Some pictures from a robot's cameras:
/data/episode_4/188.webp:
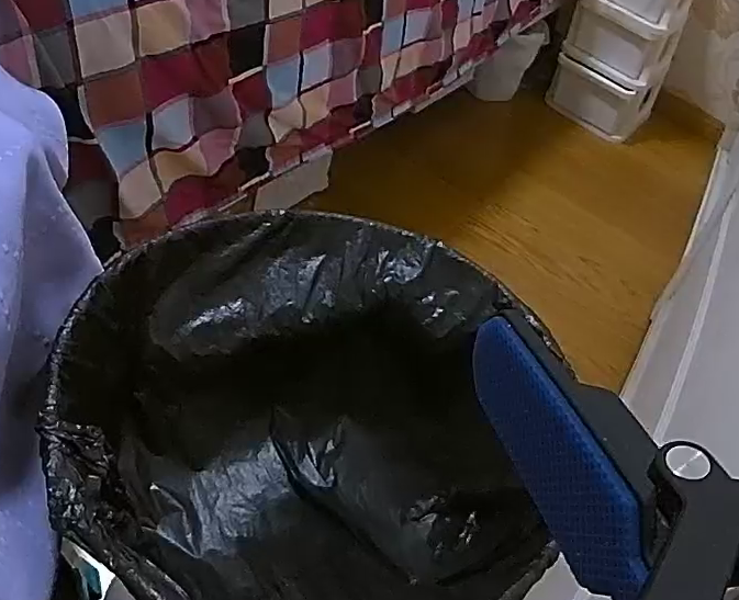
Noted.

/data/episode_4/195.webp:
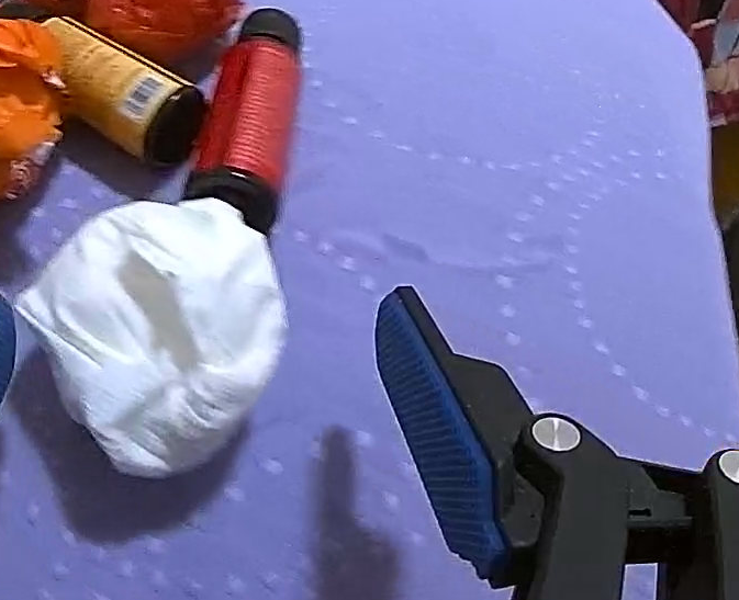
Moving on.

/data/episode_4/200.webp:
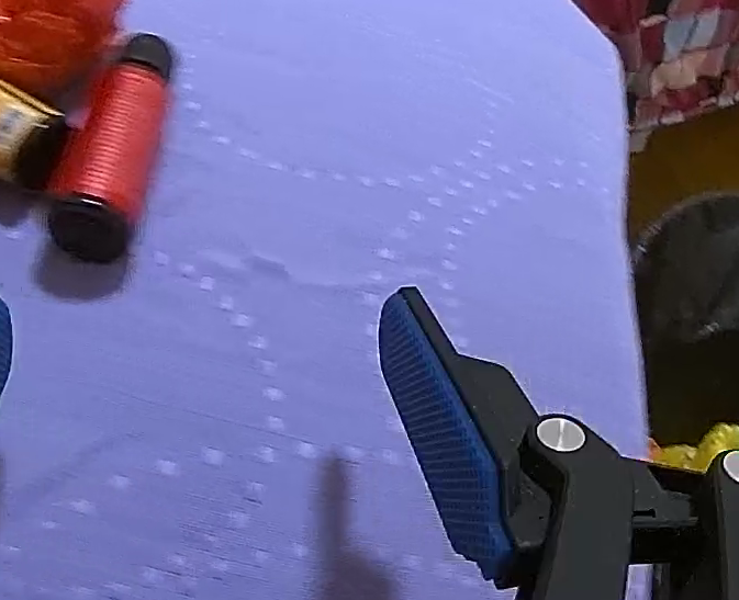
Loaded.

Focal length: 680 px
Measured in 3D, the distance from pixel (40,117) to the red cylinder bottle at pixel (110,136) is 0.019 meters.
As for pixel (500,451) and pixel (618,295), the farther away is pixel (618,295).
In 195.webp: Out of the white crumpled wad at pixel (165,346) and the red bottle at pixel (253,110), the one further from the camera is the red bottle.
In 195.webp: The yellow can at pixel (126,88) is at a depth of 0.150 meters.
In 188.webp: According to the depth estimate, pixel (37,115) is 0.354 meters from the camera.
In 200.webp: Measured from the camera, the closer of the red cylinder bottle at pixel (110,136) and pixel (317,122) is the red cylinder bottle at pixel (110,136).
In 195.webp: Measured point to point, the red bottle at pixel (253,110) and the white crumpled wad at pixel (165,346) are 0.069 meters apart.
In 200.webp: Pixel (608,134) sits 0.231 meters from the camera.
